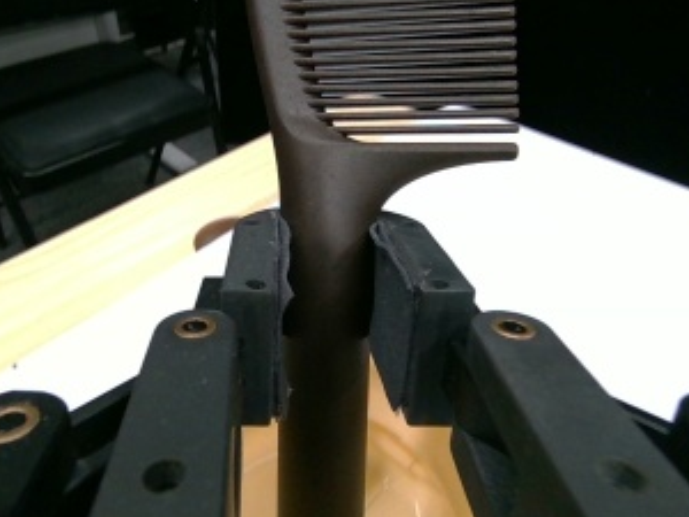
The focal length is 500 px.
**Question:** Which sits closer to the camera, the surface at (207,263) or the surface at (47,357), in this frame?
**Answer:** The surface at (47,357).

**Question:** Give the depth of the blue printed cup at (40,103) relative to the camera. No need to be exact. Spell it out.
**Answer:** No blue printed cup in this image.

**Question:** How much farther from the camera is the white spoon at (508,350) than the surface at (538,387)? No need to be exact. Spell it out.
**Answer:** No white spoon in view.

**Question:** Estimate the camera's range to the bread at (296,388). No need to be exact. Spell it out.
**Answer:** Not visible.

**Question:** Point to a dark brown comb.
**Answer:** (345,207)

